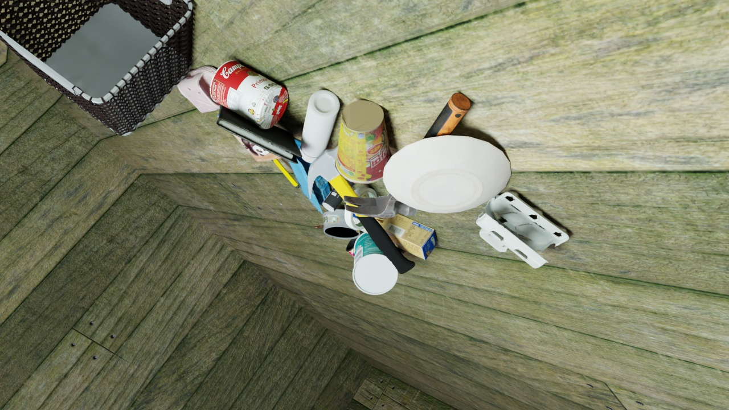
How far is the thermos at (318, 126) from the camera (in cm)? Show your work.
Opposite edges: (329, 90), (305, 161)
Actual size parallel to the image plane ≈ 13.9 cm
Size in the image = √((329 - 305)² + (161 - 90)²) = 75 px
Focal length ≈ 520 px
Distance = focal length · actual size / size in the image = 520 · 13.9 / 75 = 96.4 cm
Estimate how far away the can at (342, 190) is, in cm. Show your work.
Opposite edges: (322, 205), (352, 188)
Actual size parallel to the image plane ≈ 7.4 cm
Size in the image = √((352 - 322)² + (205 - 188)²) = 34 px
Distance = focal length · actual size / size in the image = 520 · 7.4 / 34 = 113.2 cm
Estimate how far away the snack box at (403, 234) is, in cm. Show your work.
Opposite edges: (376, 219), (434, 247)
Actual size parallel to the image plane ≈ 14.3 cm
Size in the image = √((434 - 376)² + (247 - 219)²) = 64 px
Distance = focal length · actual size / size in the image = 520 · 14.3 / 64 = 116.2 cm
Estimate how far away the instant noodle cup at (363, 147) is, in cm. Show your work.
Opposite edges: (369, 100), (360, 183)
Actual size parallel to the image plane ≈ 13.7 cm
Size in the image = √((369 - 360)² + (183 - 100)²) = 83 px
Distance = focal length · actual size / size in the image = 520 · 13.7 / 83 = 85.8 cm
